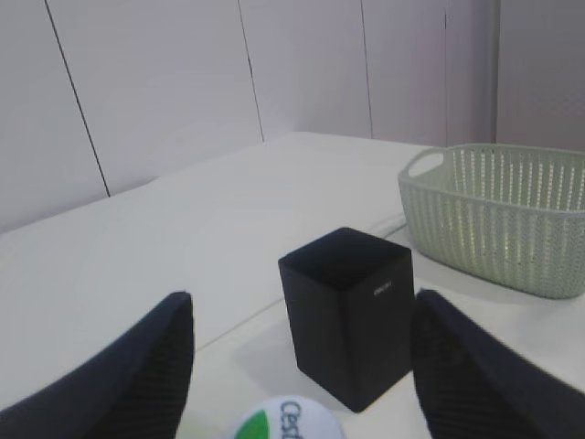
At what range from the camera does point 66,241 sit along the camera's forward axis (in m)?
0.699

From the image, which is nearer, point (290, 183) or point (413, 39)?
point (290, 183)

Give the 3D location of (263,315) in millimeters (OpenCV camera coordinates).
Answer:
(-29, 111, 450)

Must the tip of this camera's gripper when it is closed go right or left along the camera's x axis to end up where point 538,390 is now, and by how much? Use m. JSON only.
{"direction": "right", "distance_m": 0.038}

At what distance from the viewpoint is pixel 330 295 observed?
0.954 ft

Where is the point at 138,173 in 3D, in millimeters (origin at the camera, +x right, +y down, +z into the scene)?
(-302, -61, 885)

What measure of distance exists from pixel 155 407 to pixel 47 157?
2.656ft

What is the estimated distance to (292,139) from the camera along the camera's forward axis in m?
1.089

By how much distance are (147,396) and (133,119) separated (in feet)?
2.769

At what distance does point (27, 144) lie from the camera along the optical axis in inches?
30.10

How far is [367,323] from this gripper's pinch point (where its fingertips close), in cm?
19.8

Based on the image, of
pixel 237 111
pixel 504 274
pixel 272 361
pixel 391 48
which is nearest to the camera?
pixel 272 361

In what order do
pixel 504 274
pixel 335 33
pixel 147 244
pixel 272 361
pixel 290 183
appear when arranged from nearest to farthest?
pixel 272 361
pixel 504 274
pixel 147 244
pixel 290 183
pixel 335 33

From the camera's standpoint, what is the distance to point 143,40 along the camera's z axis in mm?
838

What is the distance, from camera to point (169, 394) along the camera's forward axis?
10.1cm

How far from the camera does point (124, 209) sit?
2.596ft

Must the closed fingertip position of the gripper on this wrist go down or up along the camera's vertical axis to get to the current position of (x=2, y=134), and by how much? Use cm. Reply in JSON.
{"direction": "up", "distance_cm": 14.5}

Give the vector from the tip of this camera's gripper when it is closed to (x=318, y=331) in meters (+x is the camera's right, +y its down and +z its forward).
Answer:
(0.016, 0.059, 0.200)

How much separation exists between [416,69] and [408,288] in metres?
1.100

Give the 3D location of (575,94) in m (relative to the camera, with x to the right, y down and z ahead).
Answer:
(0.747, -0.290, 1.200)

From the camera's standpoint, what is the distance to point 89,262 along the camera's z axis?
2.019 feet

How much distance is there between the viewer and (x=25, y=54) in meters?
0.731

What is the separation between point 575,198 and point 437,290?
0.614ft

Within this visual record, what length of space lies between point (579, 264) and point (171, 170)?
0.744m

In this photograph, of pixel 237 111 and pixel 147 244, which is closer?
pixel 147 244

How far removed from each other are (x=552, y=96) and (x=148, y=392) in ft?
4.657

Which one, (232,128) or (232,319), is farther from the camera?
(232,128)
